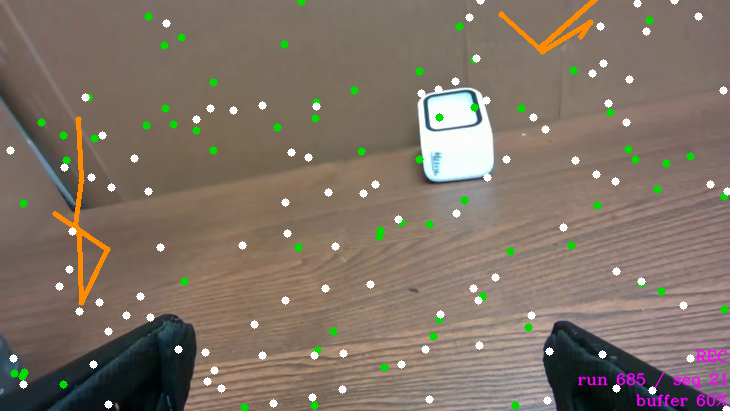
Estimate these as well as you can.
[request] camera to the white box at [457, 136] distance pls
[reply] Roughly 471 millimeters.
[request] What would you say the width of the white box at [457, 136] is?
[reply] About 90 millimeters across.
